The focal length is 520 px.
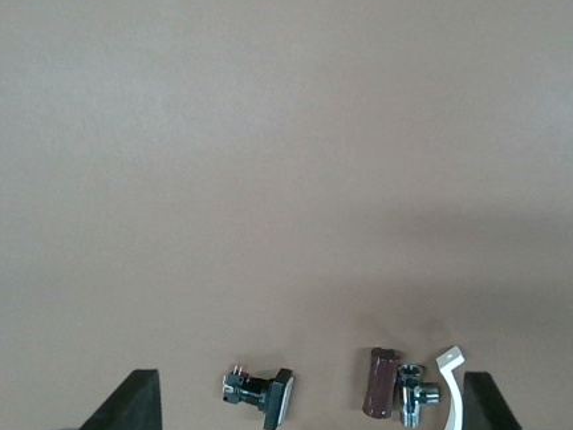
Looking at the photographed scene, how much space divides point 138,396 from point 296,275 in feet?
1.196

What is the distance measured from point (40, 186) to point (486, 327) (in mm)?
450

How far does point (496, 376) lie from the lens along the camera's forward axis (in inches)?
19.69

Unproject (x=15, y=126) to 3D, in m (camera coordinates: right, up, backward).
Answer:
(-0.249, 0.082, -0.502)

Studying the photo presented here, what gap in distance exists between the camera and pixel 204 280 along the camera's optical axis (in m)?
0.508

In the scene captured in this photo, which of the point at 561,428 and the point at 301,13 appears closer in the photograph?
the point at 301,13

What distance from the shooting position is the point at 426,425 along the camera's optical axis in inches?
20.11

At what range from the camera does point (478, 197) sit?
0.480 metres

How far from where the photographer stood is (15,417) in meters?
0.538

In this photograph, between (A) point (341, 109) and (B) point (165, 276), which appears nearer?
(A) point (341, 109)

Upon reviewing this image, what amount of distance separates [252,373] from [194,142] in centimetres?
23.2

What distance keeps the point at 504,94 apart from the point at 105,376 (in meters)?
0.473

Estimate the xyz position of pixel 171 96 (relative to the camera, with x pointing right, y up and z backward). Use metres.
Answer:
(-0.105, 0.110, -0.489)

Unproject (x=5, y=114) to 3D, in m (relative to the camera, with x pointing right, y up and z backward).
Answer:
(-0.257, 0.093, -0.501)

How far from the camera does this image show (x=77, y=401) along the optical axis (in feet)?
1.745

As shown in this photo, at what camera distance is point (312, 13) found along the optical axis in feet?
1.543

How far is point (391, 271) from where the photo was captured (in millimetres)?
495

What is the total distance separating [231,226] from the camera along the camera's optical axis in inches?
19.69

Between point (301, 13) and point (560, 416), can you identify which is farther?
point (560, 416)

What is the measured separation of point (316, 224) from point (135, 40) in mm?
238

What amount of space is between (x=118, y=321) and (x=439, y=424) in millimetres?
335
